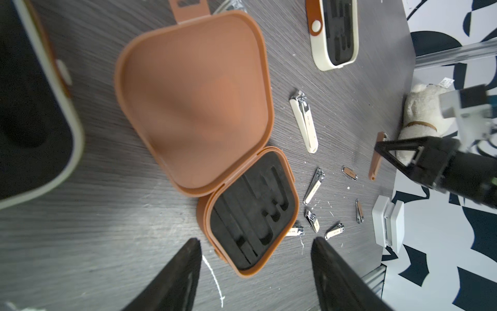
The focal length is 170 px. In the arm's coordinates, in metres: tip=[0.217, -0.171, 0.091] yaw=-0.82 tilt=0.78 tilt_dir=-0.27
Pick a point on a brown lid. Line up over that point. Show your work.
Brown lid: at (192, 77)
Going straight down, the gripper lands at: (205, 212)
Offset right in the picture ≈ -0.012 m
Offset up in the picture ≈ 0.093 m
Picture right, in the arm's axes = (cos(yaw), sin(yaw)) = (cos(-0.82), sin(-0.82)) = (0.682, -0.731)
Picture up, in the arm's axes = (-sin(yaw), cos(yaw)) = (0.731, 0.682)
Move = offset right × picture right + offset up × picture up = -0.012 × (0.682, -0.731) + 0.093 × (0.731, 0.682) = (0.060, 0.072) m
New position = tip + move = (0.217, -0.171) + (0.060, 0.072) = (0.277, -0.099) m
Length of the move = √(0.060² + 0.072²) = 0.094 m
Lined up before moving (within 0.02 m)? 0.094 ≥ 0.02, so no
